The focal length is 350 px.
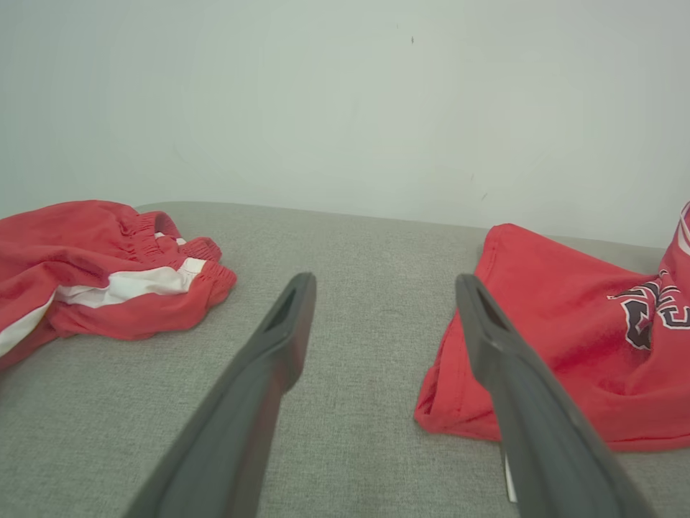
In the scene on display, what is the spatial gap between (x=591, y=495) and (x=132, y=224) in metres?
0.415

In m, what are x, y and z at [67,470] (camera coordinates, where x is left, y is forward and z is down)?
(0.151, 0.186, 0.115)

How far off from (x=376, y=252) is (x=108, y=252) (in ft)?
0.851

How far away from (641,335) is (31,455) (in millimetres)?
441

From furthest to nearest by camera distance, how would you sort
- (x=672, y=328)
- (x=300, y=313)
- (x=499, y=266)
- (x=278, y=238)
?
(x=278, y=238) > (x=499, y=266) > (x=672, y=328) > (x=300, y=313)

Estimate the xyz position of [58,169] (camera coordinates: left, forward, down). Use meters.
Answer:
(0.549, 0.692, -0.172)

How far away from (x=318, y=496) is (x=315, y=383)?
70 mm

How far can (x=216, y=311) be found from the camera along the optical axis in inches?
11.47

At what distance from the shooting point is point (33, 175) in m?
0.698

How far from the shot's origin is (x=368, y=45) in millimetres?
579

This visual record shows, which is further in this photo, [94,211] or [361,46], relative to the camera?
[361,46]

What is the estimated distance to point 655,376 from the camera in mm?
222

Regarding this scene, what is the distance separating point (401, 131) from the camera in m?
0.633

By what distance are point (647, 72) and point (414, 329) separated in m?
0.680

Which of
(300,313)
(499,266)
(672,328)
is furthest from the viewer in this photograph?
(499,266)

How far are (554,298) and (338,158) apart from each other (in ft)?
1.526

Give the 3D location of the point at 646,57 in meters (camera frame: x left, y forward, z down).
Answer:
(-0.526, 0.553, -0.354)

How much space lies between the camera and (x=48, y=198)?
2.351 ft

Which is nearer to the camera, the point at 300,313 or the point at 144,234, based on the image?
the point at 300,313

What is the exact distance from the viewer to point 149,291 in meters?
0.254

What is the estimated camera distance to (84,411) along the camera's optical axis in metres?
0.213

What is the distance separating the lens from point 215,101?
2.058 feet

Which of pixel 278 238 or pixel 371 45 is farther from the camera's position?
pixel 371 45
